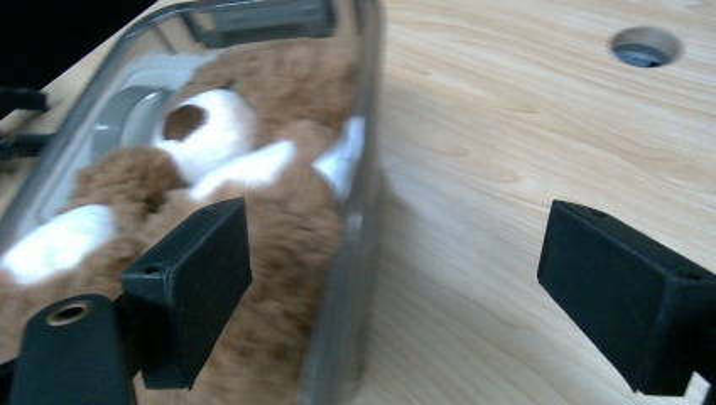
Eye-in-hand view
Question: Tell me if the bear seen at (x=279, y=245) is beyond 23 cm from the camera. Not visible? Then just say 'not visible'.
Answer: no

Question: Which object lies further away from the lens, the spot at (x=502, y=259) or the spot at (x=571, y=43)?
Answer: spot at (x=571, y=43)

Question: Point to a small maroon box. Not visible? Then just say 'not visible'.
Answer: not visible

